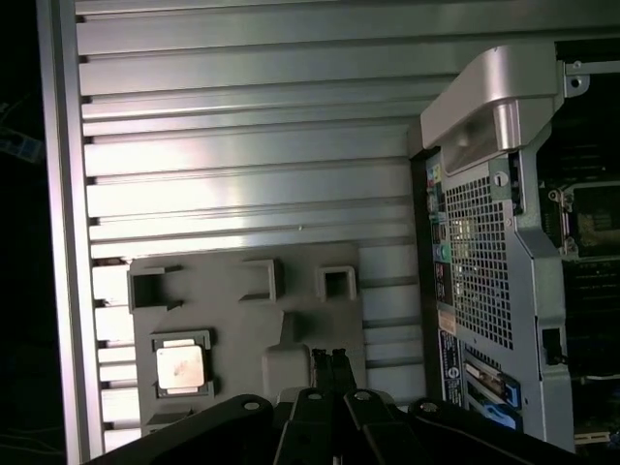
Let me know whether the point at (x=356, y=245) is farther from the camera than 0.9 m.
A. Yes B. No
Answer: B.
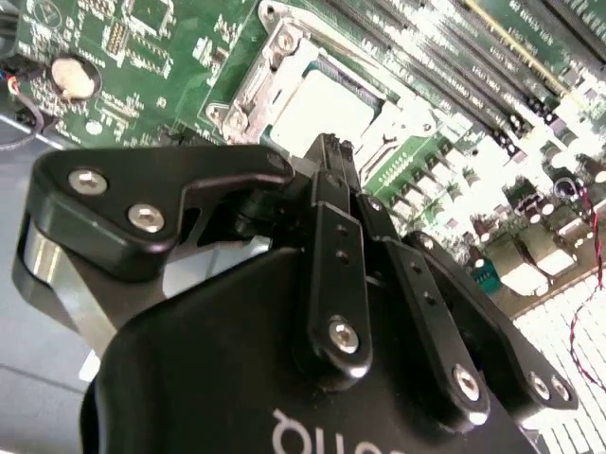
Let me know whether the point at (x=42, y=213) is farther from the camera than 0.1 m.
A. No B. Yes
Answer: A.
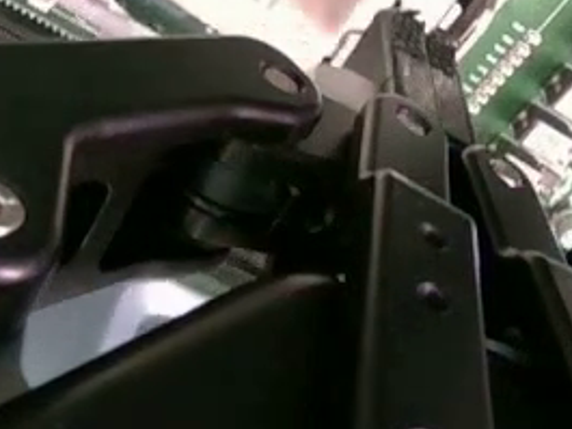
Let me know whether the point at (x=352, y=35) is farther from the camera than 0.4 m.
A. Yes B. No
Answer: B.
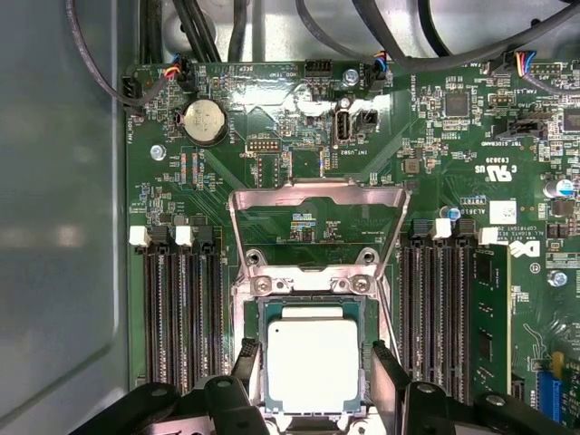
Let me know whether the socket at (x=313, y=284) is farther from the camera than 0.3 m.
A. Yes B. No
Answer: B.
